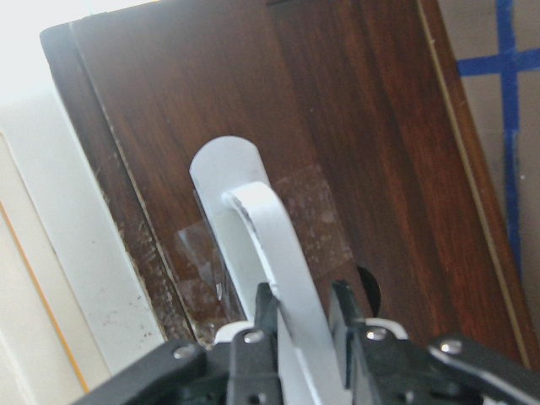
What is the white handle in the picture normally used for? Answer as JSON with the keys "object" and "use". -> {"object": "white handle", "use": "gripping to pull something open or push it shut"}
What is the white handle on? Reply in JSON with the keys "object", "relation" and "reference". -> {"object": "white handle", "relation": "on", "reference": "dark brown wooden panel"}
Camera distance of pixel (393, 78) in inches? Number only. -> 8.6
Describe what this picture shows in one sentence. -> A black gripper is positioned around a white handle on a dark brown wooden panel, with strips of blue tape visible off to the side.
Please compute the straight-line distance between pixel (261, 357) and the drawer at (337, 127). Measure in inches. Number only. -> 5.5
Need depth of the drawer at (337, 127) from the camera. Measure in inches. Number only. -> 8.2
